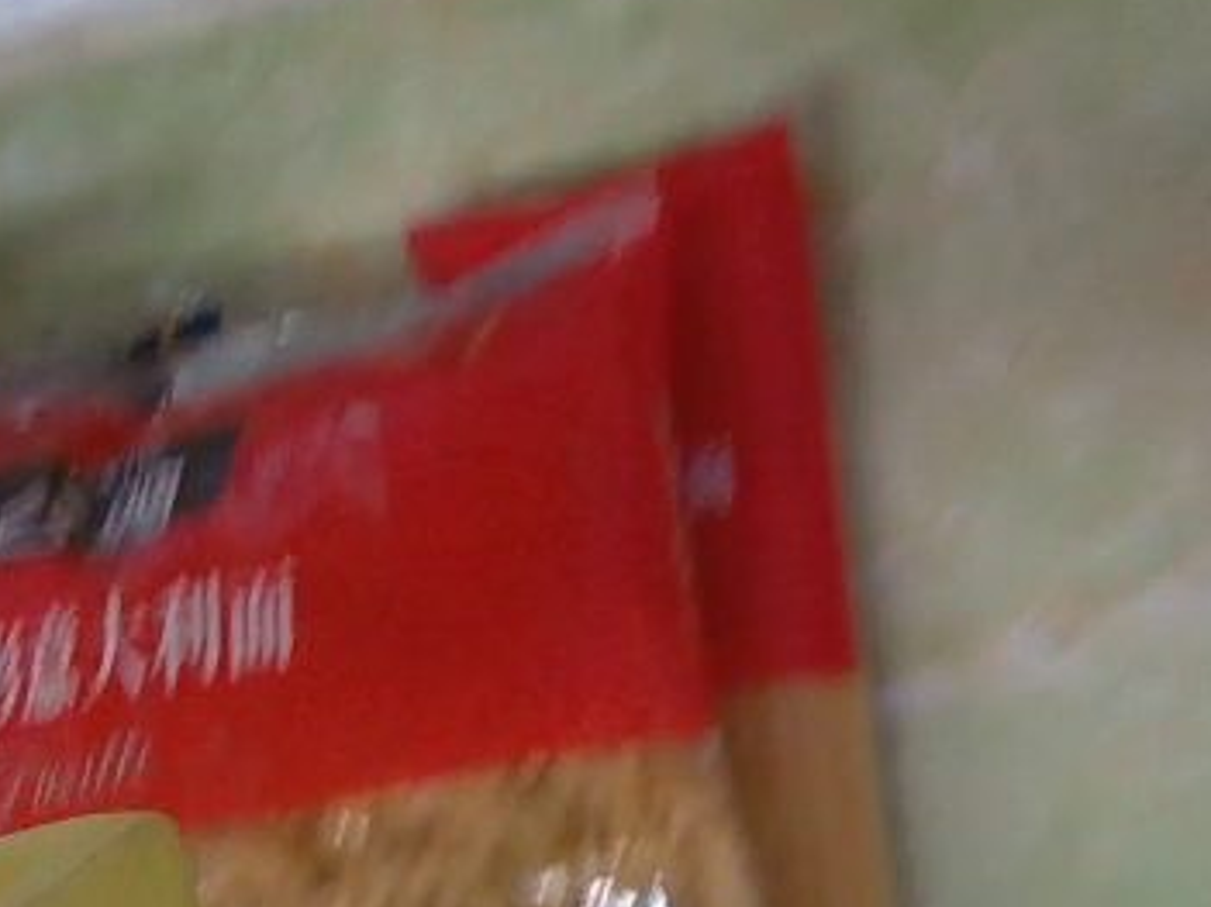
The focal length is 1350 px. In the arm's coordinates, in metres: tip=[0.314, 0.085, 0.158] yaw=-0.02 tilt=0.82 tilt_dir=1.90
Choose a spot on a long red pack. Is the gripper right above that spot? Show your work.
Long red pack: at (771, 508)
Going straight down, the gripper lands at: (1126, 813)
Offset right in the image ≈ -0.051 m
Offset up in the image ≈ 0.052 m
Image right, in the arm's axes = (cos(yaw), sin(yaw)) = (cos(-0.02), sin(-0.02)) = (1.000, -0.020)
Image up, in the arm's axes = (-sin(yaw), cos(yaw)) = (0.020, 1.000)
Move = offset right · image right + offset up · image up = -0.051 · (1.000, -0.020) + 0.052 · (0.020, 1.000) = (-0.050, 0.053) m
Target = tip + move = (0.314, 0.085) + (-0.050, 0.053) = (0.264, 0.138) m
Length of the move = √((-0.050)² + 0.053²) = 0.073 m
Lined up (within 0.02 m)? 0.073 ≥ 0.02, so no
